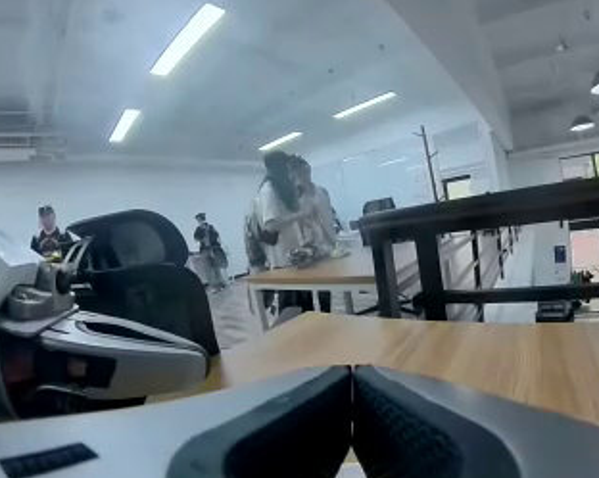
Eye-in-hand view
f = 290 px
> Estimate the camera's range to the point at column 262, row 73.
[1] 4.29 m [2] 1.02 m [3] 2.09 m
[1] 4.29 m
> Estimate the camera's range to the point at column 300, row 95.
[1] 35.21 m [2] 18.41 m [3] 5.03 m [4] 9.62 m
[3] 5.03 m
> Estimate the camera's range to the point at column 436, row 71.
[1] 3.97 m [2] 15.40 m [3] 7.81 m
[1] 3.97 m
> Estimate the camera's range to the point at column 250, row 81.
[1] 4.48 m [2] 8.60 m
[1] 4.48 m
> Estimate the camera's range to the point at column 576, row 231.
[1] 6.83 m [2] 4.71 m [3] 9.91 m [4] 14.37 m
[2] 4.71 m
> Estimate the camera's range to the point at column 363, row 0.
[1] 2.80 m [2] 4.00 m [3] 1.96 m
[1] 2.80 m
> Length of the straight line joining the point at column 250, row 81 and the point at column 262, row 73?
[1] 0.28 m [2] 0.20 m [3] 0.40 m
[1] 0.28 m
